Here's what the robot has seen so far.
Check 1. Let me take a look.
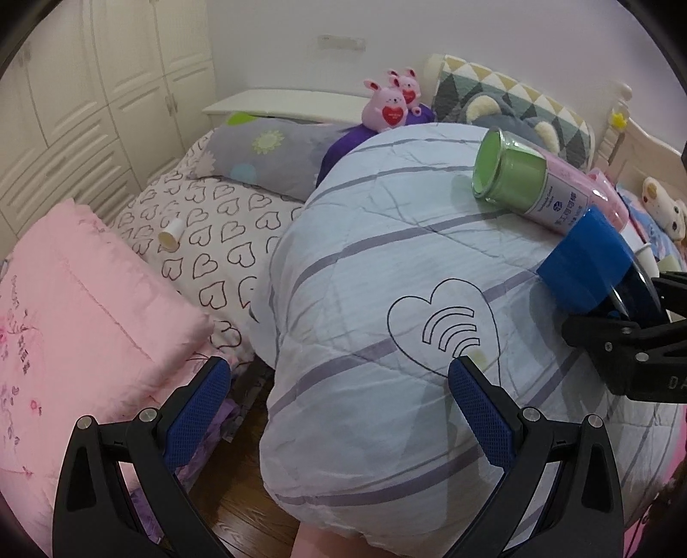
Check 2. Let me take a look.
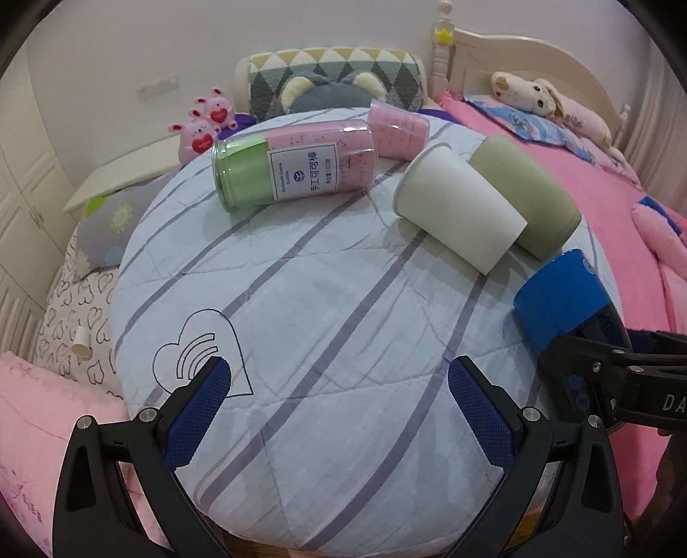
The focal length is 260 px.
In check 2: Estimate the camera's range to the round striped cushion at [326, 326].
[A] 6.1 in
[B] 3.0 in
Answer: A
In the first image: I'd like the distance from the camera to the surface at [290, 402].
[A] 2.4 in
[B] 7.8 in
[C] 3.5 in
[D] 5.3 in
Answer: D
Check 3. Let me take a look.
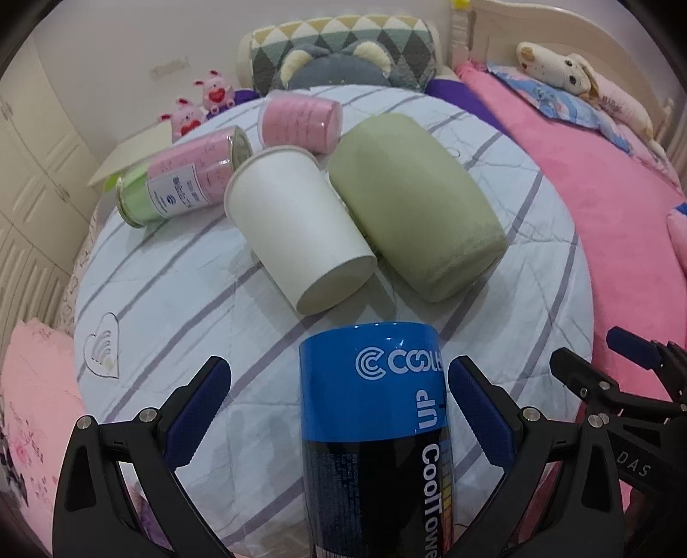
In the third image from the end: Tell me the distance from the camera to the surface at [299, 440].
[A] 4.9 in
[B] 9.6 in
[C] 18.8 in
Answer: A
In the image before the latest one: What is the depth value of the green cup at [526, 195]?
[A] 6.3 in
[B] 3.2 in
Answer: A
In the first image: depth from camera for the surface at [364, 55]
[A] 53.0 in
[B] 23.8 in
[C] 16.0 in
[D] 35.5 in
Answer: D
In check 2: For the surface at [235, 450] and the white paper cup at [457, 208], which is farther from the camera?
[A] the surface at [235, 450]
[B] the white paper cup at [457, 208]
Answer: B
